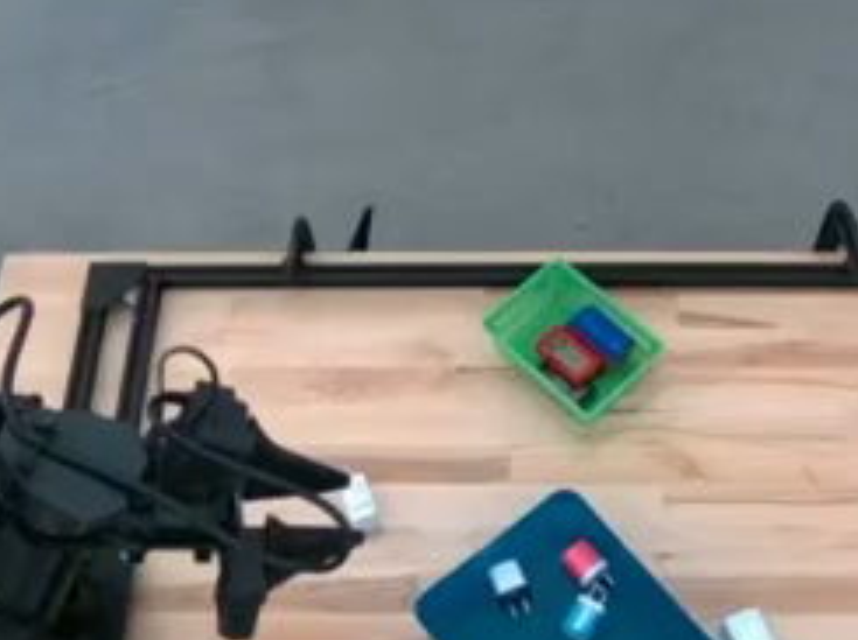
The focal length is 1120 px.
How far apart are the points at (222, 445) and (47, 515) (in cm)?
10.2
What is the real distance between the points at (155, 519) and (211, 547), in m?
0.04
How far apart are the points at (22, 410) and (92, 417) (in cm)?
7.8
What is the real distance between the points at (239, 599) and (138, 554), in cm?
9.4
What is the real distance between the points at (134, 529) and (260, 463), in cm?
10.1
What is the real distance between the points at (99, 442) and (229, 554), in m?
0.10
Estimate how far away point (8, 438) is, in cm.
58.3
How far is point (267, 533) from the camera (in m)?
0.69
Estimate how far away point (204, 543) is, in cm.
69.8
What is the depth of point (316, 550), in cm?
71.6
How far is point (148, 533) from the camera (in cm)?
67.8
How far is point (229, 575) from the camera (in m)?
0.65
